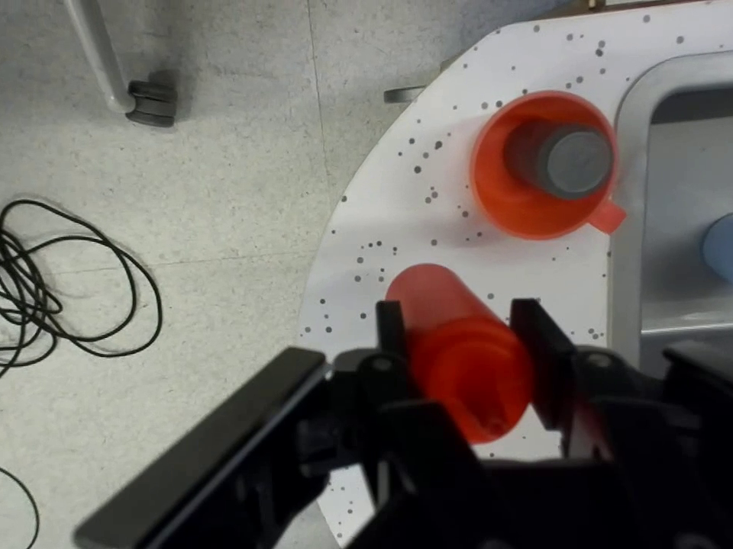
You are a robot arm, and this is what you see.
Input: Hey, which is nearer the camera, pixel 612,252 or the orange cup at 519,207?
Output: The orange cup at 519,207.
Input: Roughly how far is the orange cup at 519,207 from the orange ketchup bottle at 471,367 in the actual scene? In meters, please.
Output: 0.106 meters.
Input: Which object has the greater depth, the orange ketchup bottle at 471,367 or pixel 45,142?
Output: Pixel 45,142.
Input: Judge whether pixel 417,101 lies more than 0.4 meters away from the camera. Write 1 for yes and 0 for no.
Output: 0
Input: depth of pixel 279,154
In meters, please.
Output: 0.810 meters.
Input: Pixel 146,415 — depth? In meters, please.
Output: 0.934 meters.
Input: Does pixel 71,277 lie beyond 1.3 meters of the camera? Write 1 for yes and 0 for no.
Output: 0
Input: Tell me the distance between the camera and pixel 192,194. In meters, please.
Output: 0.830 meters.
